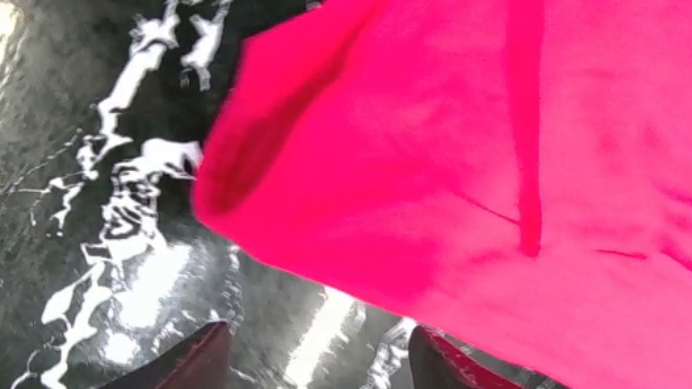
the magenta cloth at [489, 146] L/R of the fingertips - Right.
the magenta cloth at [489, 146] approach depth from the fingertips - 4 inches.
